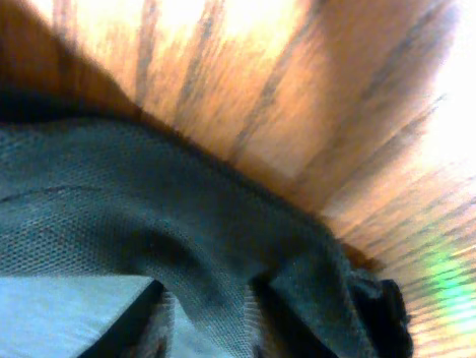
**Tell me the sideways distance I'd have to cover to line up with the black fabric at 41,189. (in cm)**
3.4cm to the left.

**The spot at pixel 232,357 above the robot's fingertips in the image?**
No.

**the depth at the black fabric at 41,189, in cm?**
~6.8cm.

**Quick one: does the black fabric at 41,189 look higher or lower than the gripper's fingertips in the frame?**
Higher.

